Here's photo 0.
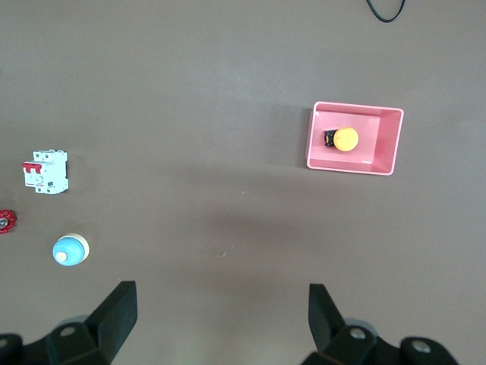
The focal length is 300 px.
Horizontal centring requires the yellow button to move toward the left.
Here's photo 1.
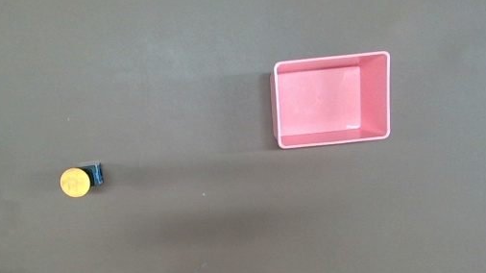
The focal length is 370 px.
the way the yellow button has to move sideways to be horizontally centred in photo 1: right.
